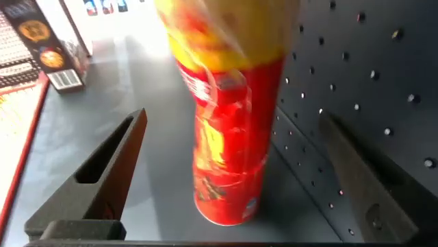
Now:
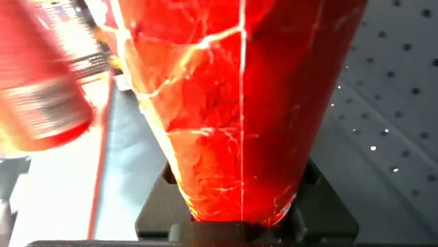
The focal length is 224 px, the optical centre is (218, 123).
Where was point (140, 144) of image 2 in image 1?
[69, 145]
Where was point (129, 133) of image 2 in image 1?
[61, 135]
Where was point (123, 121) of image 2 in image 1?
[56, 123]
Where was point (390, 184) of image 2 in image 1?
[298, 177]
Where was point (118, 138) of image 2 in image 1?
[47, 140]
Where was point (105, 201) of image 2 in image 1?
[20, 203]
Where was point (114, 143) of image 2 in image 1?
[42, 144]
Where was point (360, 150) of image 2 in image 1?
[277, 148]
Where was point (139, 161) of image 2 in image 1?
[65, 162]
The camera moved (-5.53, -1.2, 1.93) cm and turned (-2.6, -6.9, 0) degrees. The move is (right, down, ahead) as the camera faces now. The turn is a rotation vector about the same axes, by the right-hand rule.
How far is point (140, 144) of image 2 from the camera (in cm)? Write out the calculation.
Match in image 1: (69, 145)
Lens distortion: small
Corrected for the turn = (69, 145) rotated by (2.6, 6.9, 0) degrees = (106, 134)
Disparity in x = 106 - 140 = -34 px
Pixels from centre = 106 - 218 = -112 px
Depth = (focal length * move right - pixels from centre * move ahead) / disparity = (224 * (-5.53) - (-112) * 1.93) / (-34) = (-1238.72 - (-216.16)) / (-34) = -1022.56 / (-34) = 30.1 cm
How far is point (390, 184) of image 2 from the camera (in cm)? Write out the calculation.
Match in image 1: (298, 177)
Lens distortion: small
Corrected for the turn = (298, 177) rotated by (2.6, 6.9, 0) degrees = (329, 169)
Disparity in x = 329 - 390 = -61 px
Pixels from centre = 329 - 218 = 111 px
Depth = (focal length * move right - pixels from centre * move ahead) / disparity = (224 * (-5.53) - 111 * 1.93) / (-61) = (-1238.72 - 214.23) / (-61) = -1452.95 / (-61) = 23.8 cm
